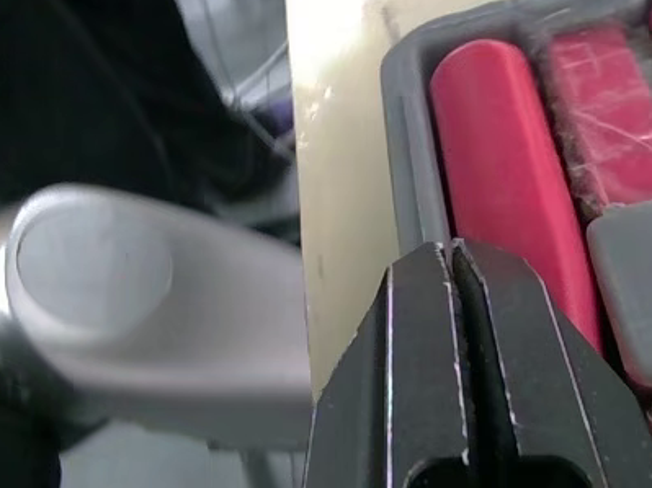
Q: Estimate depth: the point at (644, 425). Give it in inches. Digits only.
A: 2.4
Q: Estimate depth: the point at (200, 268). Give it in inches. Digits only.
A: 10.4
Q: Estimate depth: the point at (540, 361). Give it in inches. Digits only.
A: 2.5
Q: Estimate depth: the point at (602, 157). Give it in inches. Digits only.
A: 4.3
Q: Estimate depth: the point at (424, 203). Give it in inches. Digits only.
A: 4.4
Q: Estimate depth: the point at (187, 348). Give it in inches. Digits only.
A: 9.9
